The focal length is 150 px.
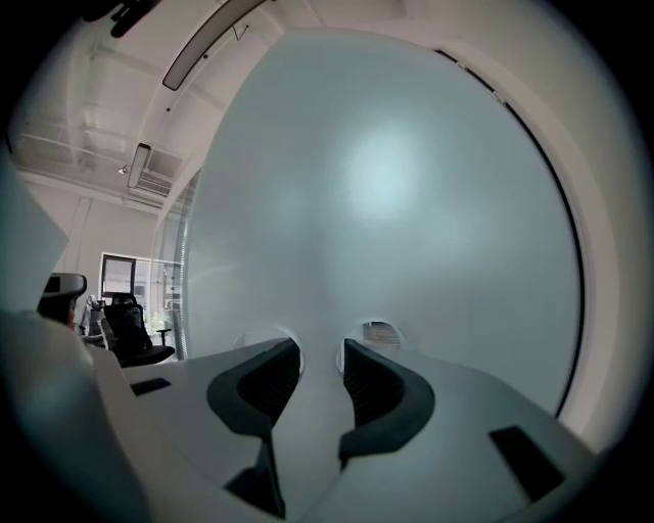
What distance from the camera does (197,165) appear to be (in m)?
1.353
